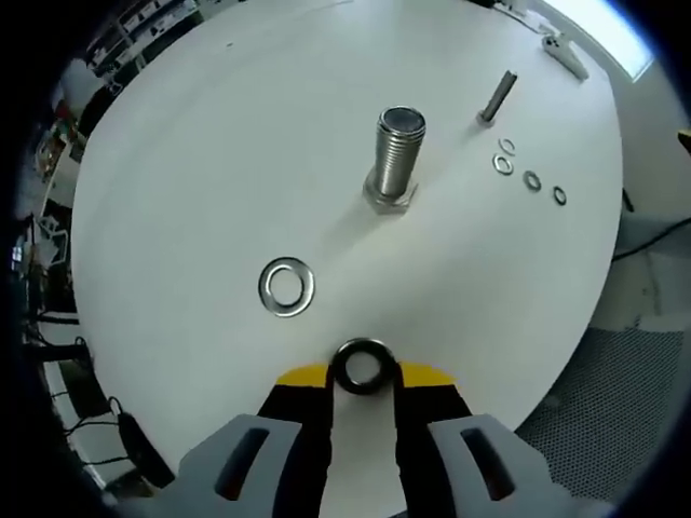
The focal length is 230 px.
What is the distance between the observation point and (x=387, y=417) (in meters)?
0.118

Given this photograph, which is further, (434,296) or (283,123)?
(283,123)

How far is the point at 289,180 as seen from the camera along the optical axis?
0.466ft

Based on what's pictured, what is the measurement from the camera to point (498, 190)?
0.138m

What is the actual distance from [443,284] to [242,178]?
0.155m

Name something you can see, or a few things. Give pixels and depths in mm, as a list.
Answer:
- upright threaded stud (396,151): 85 mm
- dark washer (362,364): 124 mm
- white table (193,161): 149 mm
- thin bolt (498,95): 114 mm

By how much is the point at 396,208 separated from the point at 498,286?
8.2 centimetres

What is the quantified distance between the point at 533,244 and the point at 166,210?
11.73 inches

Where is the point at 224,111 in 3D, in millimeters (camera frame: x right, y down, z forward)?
(-134, -149, 158)

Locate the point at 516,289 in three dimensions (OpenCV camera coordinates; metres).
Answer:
(0.105, 0.017, 0.127)

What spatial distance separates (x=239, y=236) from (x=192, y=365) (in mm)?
104

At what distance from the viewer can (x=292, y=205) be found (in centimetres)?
13.9

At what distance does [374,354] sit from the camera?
122mm

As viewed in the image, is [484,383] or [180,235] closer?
[484,383]

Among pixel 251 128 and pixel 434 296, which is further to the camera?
pixel 251 128

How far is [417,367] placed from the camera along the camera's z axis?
0.298 ft

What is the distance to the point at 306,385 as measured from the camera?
82 mm

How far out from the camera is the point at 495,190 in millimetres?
138
